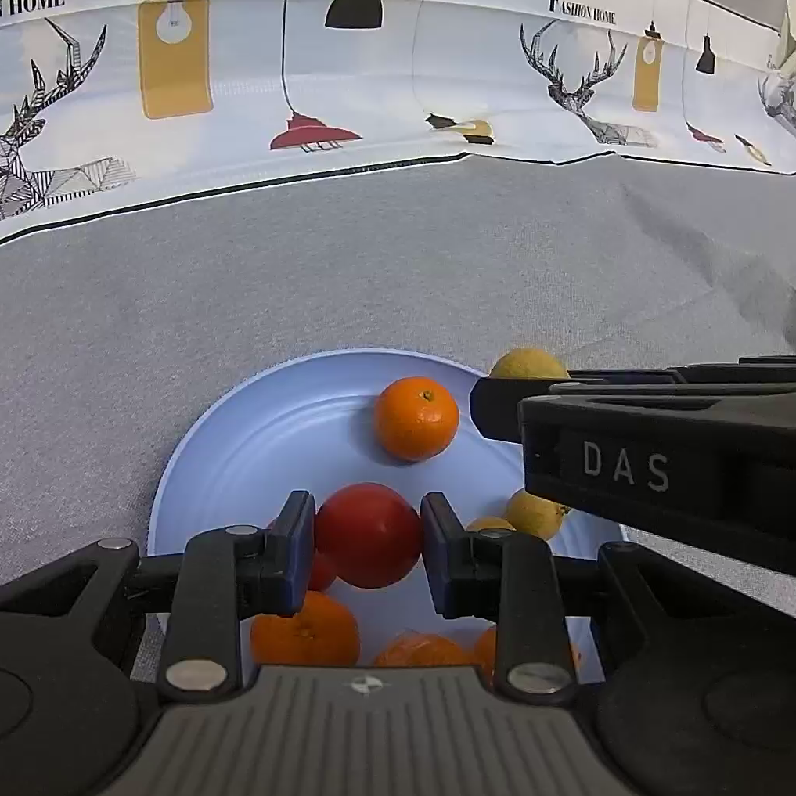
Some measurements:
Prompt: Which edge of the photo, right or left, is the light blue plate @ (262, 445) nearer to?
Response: Left

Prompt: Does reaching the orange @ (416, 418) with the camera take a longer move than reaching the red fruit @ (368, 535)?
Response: Yes

